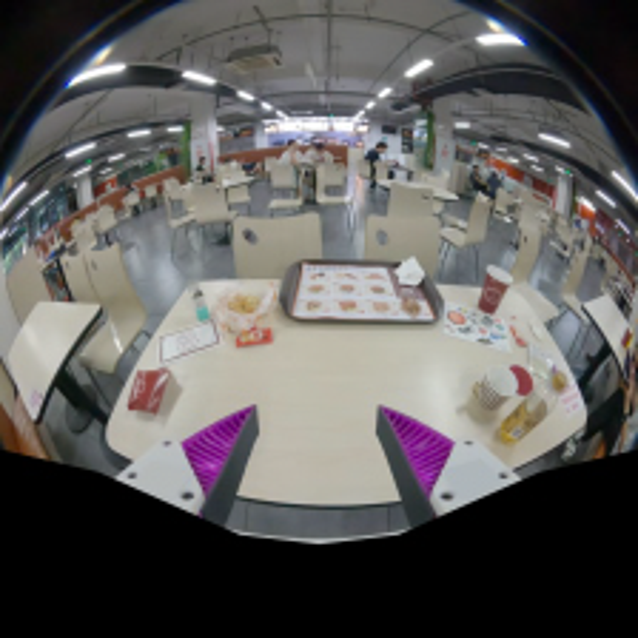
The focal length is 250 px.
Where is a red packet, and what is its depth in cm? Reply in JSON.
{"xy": [149, 391], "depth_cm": 37.8}
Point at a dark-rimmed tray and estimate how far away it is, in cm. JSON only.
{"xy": [360, 291], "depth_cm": 67.7}
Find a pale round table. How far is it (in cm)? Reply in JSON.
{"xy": [320, 377], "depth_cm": 47.0}
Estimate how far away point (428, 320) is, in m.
0.57
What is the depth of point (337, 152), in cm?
551.3
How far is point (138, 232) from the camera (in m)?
3.66
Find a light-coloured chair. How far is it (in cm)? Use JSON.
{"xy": [118, 297], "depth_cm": 67.9}
